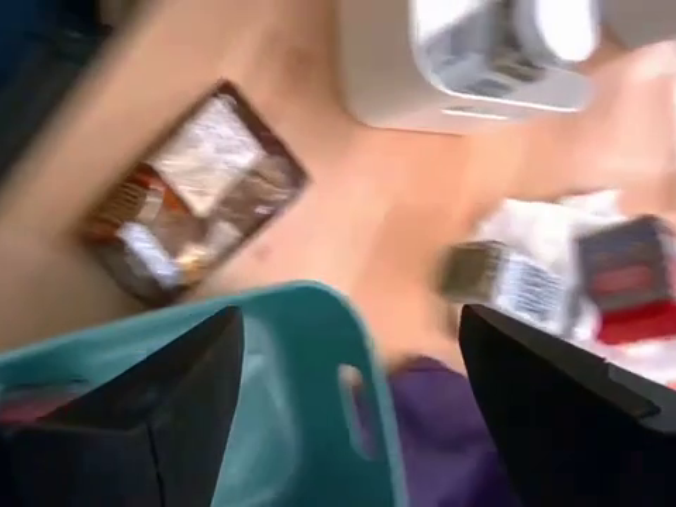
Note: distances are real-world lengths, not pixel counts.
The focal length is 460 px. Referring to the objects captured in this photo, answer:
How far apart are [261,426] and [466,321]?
0.190 metres

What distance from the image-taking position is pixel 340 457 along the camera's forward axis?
24.1cm

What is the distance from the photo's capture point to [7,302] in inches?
8.05

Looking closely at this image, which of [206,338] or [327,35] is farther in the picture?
[327,35]

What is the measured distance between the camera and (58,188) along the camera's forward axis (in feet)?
0.708

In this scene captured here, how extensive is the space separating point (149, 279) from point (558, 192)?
0.347m

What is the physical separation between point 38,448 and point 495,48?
27.6cm

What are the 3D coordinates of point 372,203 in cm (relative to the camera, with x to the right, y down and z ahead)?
(2.2, -3.4, 31.0)

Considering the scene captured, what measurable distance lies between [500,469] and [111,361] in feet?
0.708

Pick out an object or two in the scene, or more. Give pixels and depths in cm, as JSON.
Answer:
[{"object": "teal tray", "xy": [275, 338], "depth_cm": 25.8}, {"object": "brown packet", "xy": [196, 190], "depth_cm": 23.1}]

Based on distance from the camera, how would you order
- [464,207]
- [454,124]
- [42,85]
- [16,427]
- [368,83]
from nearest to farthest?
1. [16,427]
2. [42,85]
3. [368,83]
4. [454,124]
5. [464,207]

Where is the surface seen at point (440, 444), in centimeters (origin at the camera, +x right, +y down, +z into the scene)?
(5.8, 10.9, 26.5)

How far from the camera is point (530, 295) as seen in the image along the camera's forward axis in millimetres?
316

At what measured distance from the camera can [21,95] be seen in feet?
0.678

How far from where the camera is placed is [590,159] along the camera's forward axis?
43.2 centimetres

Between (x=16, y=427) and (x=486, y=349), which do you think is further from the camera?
(x=486, y=349)

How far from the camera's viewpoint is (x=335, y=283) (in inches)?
11.58

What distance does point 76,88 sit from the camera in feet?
0.726
